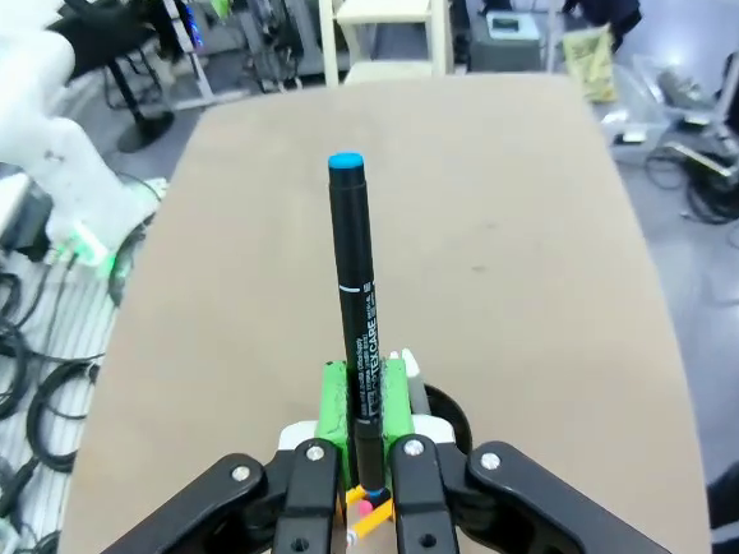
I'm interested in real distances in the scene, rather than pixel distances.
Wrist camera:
[request] Determine the distance from point [712, 127] to point [190, 24].
[reply] 263.5 centimeters
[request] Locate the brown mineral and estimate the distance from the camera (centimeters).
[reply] I can't answer that: there isn't a brown mineral in the photo.
[request] farther from camera: point [252, 273] than point [720, 235]?
[reply] Nope
[request] Find a slim dark pen and give the pixel.
[reply] [355, 305]
